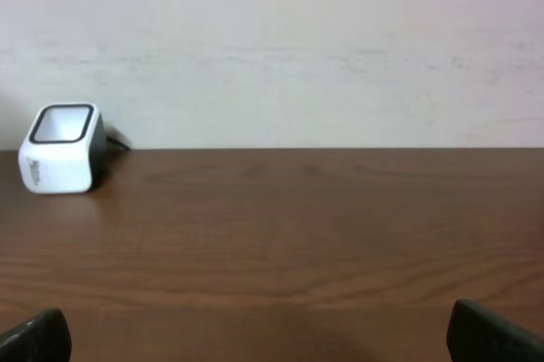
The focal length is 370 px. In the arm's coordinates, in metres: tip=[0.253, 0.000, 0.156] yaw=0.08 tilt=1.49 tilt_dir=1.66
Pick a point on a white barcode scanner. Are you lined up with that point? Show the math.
White barcode scanner: at (63, 147)
Where the gripper would land if lowered straight down: below the picture
Offset right in the picture ≈ -0.239 m
Offset up in the picture ≈ 0.367 m
Picture right, in the arm's axes = (cos(yaw), sin(yaw)) = (cos(0.08), sin(0.08)) = (0.997, 0.080)
Picture up, in the arm's axes = (-sin(yaw), cos(yaw)) = (-0.080, 0.997)
Move = offset right × picture right + offset up × picture up = -0.239 × (0.997, 0.080) + 0.367 × (-0.080, 0.997) = (-0.268, 0.347) m
Target = tip + move = (0.253, 0.000) + (-0.268, 0.347) = (-0.015, 0.347) m
Distance to move = √((-0.268)² + 0.347²) = 0.438 m
Lined up (within 0.02 m)? 0.438 ≥ 0.02, so no
